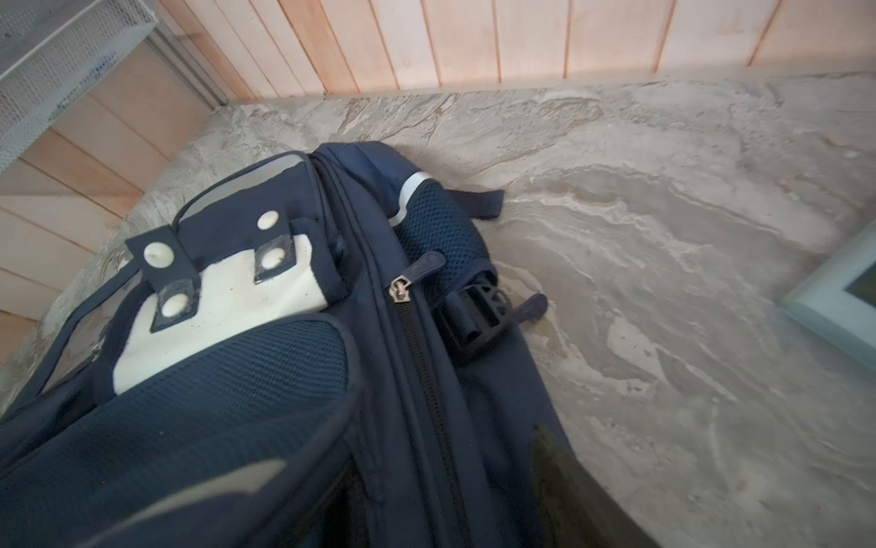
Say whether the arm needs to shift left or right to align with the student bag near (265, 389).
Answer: Left, judging by the image.
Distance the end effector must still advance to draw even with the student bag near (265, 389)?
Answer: Around 3.1 cm to go.
